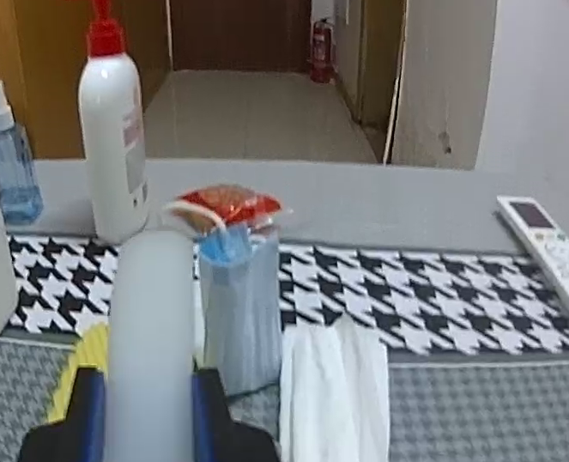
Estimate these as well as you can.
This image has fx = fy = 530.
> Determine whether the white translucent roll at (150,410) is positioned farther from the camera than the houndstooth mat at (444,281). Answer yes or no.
No
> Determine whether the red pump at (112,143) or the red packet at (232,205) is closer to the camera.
The red pump
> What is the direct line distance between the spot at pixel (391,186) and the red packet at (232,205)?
18.8 centimetres
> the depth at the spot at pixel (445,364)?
31.8 centimetres
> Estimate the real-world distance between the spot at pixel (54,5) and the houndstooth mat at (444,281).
159.9 centimetres
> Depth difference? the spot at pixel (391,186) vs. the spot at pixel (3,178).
12.7 centimetres
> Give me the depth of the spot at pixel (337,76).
346.0 centimetres
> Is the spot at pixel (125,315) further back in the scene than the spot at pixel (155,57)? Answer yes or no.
No
